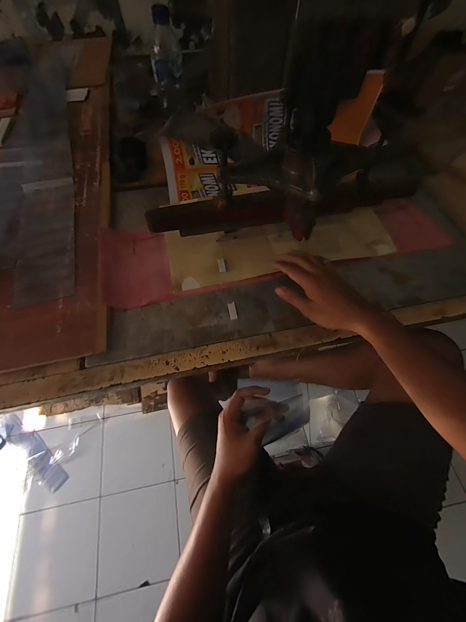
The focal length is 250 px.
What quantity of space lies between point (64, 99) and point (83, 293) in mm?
686

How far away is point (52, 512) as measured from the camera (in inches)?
39.77

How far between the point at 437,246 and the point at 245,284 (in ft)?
1.29

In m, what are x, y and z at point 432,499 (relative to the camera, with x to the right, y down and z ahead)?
(0.378, 0.356, 0.477)

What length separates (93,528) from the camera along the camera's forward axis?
1003 mm

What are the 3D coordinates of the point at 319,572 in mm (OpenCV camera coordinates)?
(96, 288, 277)

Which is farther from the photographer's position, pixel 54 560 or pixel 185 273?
pixel 54 560

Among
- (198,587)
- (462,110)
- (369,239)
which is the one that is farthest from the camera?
(462,110)

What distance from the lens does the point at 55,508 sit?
1016 millimetres

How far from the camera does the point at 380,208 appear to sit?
0.56 metres

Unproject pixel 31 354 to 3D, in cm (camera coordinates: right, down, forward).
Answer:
(-30.6, 6.6, 38.3)

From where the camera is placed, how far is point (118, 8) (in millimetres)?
1116

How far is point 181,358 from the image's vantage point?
398mm

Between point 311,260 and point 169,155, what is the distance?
0.44 metres

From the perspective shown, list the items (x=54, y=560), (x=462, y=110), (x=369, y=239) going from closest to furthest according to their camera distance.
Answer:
(x=369, y=239) < (x=462, y=110) < (x=54, y=560)

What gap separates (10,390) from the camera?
1.201 ft

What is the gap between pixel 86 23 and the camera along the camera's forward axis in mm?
1143

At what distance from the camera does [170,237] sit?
1.669ft

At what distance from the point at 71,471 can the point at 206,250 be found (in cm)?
119.3

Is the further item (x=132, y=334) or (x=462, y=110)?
(x=462, y=110)

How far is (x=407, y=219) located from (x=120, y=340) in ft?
2.06

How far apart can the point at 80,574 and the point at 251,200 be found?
1.41 metres

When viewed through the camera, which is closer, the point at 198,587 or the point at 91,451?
the point at 198,587
